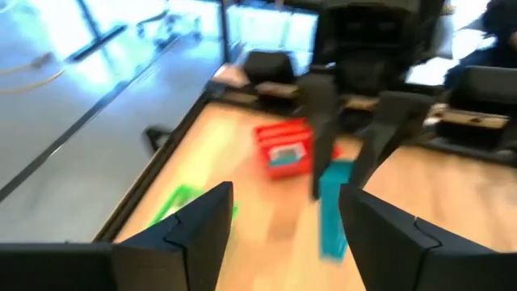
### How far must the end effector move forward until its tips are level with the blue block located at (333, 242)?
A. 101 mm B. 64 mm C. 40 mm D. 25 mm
C.

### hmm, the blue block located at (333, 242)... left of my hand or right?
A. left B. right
B.

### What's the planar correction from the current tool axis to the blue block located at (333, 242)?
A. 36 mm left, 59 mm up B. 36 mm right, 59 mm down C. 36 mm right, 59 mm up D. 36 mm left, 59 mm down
B.

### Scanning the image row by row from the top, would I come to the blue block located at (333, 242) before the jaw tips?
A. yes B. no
B.

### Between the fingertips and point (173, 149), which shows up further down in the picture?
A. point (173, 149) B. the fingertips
B.

